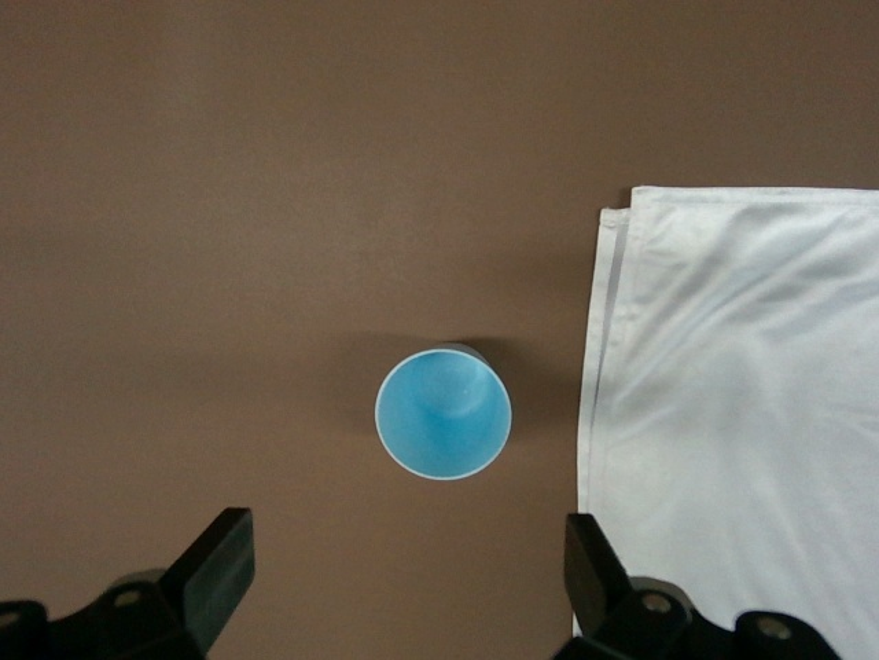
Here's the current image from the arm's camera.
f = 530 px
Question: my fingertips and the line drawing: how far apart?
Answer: I don't see any line drawing in this image.

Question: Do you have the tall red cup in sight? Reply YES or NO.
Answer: NO

